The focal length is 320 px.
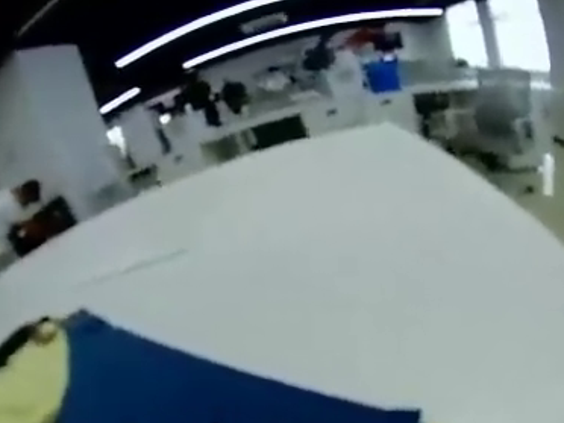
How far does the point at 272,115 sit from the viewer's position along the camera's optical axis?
2.462m

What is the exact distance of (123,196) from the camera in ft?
10.366

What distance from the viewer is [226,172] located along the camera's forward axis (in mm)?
933

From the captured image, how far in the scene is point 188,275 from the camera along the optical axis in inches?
15.60

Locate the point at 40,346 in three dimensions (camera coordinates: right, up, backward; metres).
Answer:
(-0.375, -0.176, -0.349)

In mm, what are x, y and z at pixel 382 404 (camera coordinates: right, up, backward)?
(62, -114, -159)

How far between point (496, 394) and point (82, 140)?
3538mm

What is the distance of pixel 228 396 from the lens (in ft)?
0.650

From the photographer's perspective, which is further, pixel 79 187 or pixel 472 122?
pixel 79 187

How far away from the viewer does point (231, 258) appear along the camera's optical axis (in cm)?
40.2

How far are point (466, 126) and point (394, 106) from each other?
22.82 inches

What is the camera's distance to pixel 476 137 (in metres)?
2.022

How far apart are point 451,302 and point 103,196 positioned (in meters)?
3.315

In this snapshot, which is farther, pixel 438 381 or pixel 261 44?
pixel 261 44

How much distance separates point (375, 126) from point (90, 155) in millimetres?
2956

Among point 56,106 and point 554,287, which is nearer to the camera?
point 554,287

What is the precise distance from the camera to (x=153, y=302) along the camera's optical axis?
36.2cm

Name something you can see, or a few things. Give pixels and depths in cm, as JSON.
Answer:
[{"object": "blue template", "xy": [238, 417], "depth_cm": 17.8}]
